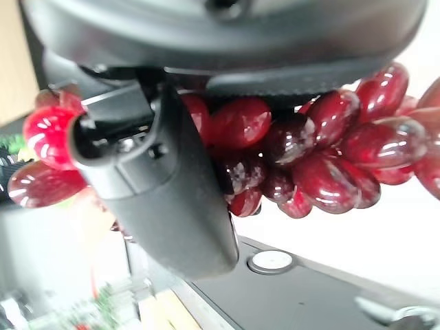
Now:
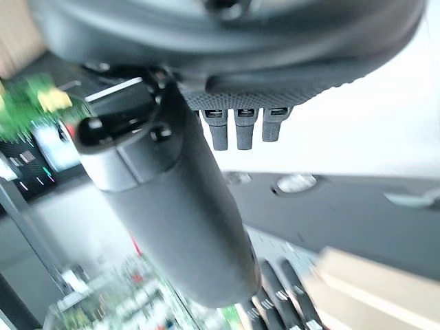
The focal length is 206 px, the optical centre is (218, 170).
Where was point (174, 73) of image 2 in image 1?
on the gripper
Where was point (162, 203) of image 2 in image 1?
moved
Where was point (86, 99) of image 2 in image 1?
on the gripper
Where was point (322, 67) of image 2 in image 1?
on the gripper
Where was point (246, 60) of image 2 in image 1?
on the gripper
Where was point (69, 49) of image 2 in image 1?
on the gripper
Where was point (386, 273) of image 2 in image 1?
out of view
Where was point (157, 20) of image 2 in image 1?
on the gripper
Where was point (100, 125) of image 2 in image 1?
on the gripper
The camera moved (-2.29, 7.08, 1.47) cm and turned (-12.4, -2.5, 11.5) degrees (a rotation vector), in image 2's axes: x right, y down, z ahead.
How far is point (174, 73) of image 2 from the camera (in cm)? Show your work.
Same point in image 1: it moves with the camera, so can't triangulate
Depth: about 5.5 cm
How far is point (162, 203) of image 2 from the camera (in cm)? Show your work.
Same point in image 1: it moved, so can't triangulate
Depth: about 5.8 cm
